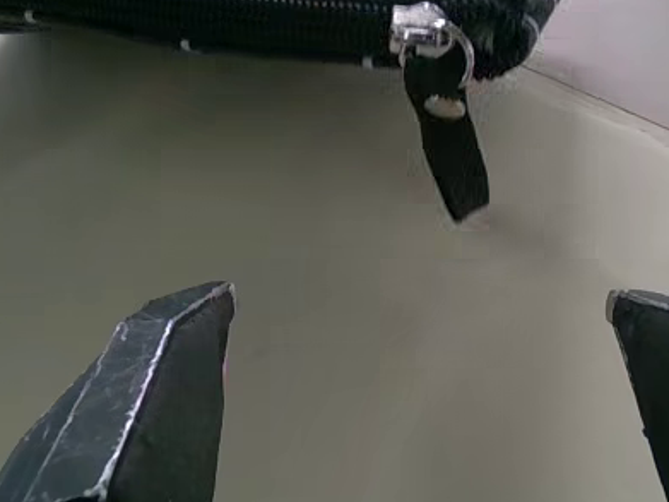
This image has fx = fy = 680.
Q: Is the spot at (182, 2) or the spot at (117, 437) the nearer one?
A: The spot at (117, 437)
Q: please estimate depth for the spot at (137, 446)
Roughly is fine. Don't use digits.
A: Six centimetres
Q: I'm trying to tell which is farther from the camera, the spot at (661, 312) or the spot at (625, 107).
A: The spot at (625, 107)
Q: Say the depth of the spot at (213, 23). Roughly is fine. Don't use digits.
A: Twelve centimetres
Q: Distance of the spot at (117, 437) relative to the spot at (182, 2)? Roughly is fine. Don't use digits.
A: Eight centimetres
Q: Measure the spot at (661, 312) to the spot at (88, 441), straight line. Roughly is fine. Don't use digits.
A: Seven centimetres
